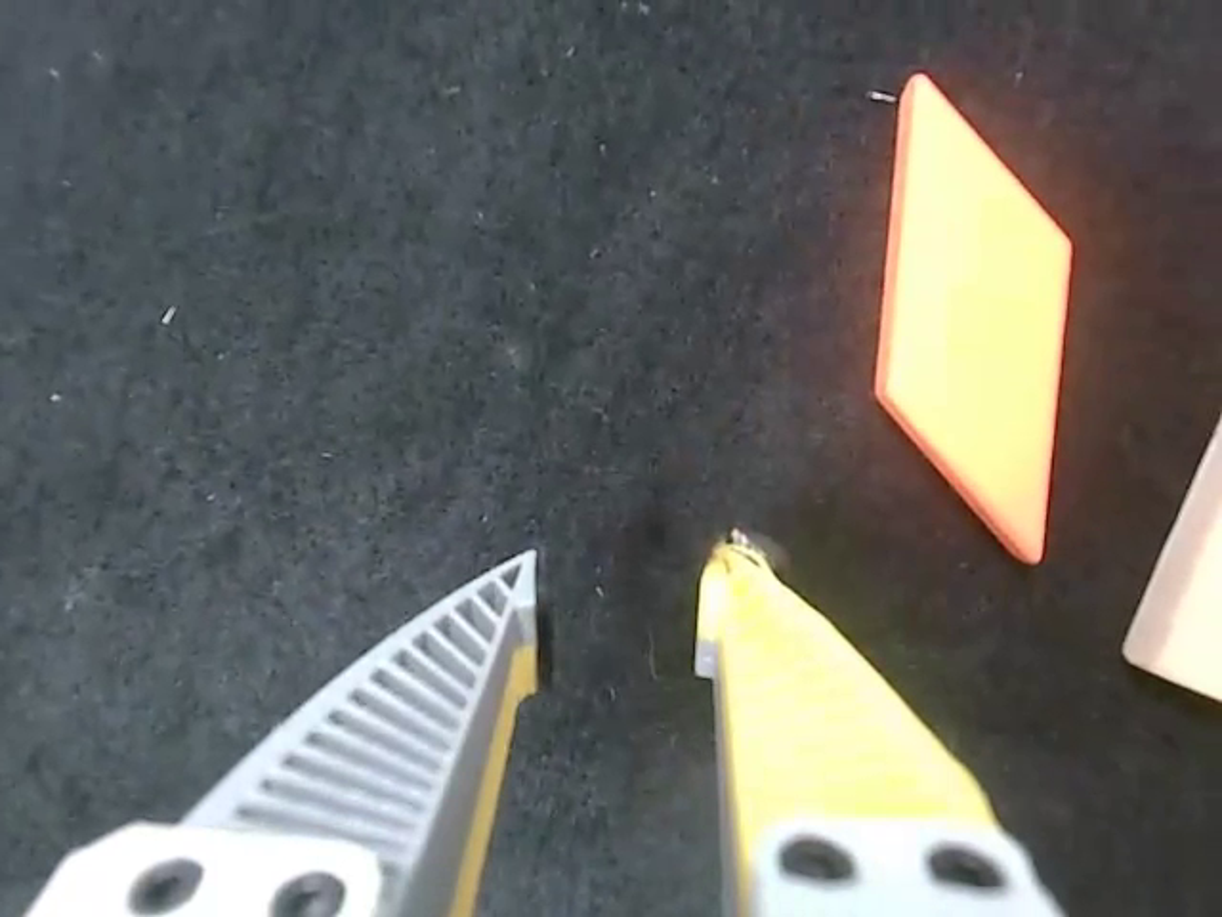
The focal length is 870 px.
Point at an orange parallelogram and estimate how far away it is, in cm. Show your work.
Position in the image: (978, 256)
Endpoints: (883, 310), (1062, 326)
Size in pixels = sqrt((1062 - 883)^2 + (326 - 310)^2) = 180 px
True size: about 2.6 cm
Depth = focal length * true size / size in pixels = 870 * 2.6 / 180 = 12.6 cm
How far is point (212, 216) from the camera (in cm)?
14.4
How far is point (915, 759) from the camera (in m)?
0.09
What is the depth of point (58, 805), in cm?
14.9
